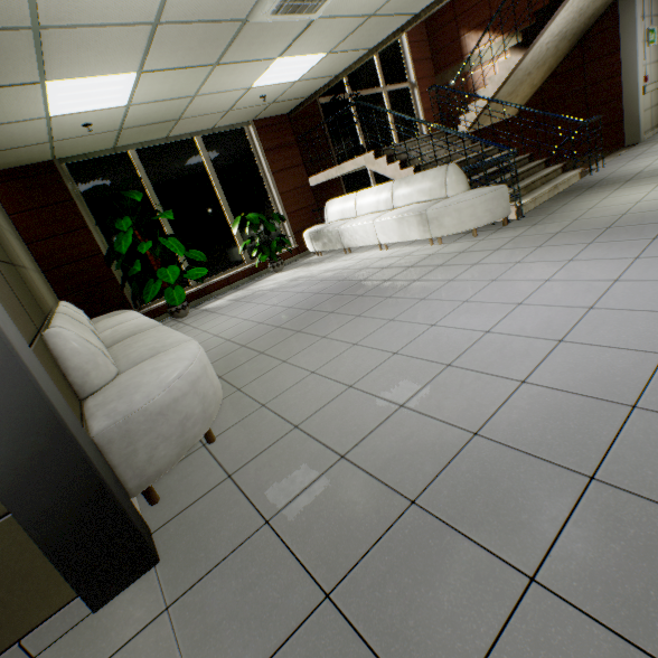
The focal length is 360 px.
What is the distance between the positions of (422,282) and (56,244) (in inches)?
248

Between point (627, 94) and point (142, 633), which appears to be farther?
point (627, 94)

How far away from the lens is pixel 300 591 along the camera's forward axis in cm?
141

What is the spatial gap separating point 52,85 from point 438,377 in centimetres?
496

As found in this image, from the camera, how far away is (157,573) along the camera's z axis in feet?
5.56

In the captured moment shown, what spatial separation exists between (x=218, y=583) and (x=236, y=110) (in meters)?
7.65

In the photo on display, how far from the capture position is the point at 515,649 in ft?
3.47

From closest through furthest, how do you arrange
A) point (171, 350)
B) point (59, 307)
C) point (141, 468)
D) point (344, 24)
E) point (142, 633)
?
point (142, 633) < point (141, 468) < point (171, 350) < point (59, 307) < point (344, 24)

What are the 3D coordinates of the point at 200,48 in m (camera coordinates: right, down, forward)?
(-1.50, -3.29, 4.09)

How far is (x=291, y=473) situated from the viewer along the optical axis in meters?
2.01

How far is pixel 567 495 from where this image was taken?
1408mm

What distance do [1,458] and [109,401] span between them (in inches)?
31.2

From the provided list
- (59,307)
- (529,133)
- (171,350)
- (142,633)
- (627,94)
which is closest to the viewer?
(142,633)

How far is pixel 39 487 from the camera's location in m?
1.44

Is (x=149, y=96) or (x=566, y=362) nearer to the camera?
(x=566, y=362)

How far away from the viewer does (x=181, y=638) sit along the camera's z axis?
139 cm

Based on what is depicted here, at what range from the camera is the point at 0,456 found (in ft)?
4.44

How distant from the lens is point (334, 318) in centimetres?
411

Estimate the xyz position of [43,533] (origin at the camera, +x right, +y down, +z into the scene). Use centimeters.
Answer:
(-115, 82, 146)

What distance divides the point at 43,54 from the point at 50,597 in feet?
14.2

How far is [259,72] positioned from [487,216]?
410cm

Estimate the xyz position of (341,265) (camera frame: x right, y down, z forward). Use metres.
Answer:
(0.24, -1.18, 6.61)

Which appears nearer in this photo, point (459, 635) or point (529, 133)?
point (459, 635)
